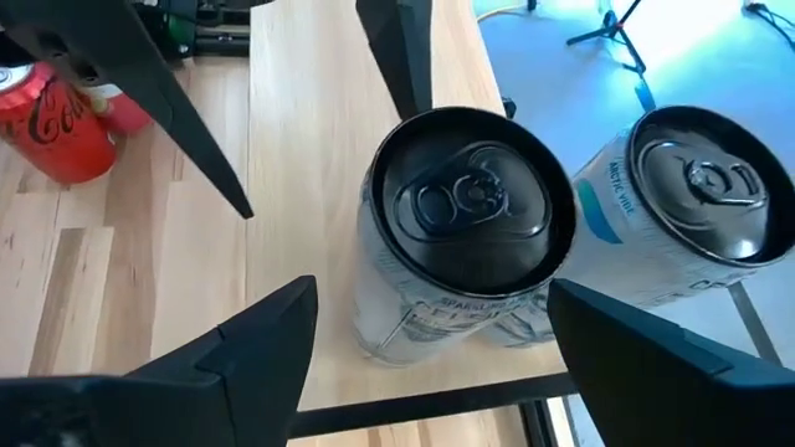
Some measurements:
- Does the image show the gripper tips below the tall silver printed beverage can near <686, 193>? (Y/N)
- Y.
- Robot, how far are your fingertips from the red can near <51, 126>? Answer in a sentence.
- It measures 38.0 cm.
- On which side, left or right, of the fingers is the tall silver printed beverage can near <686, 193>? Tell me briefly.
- Easy: right.
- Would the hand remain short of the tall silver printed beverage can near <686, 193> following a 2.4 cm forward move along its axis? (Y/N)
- N
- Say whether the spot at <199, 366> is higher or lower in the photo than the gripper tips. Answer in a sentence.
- The spot at <199, 366> is lower in the photo.
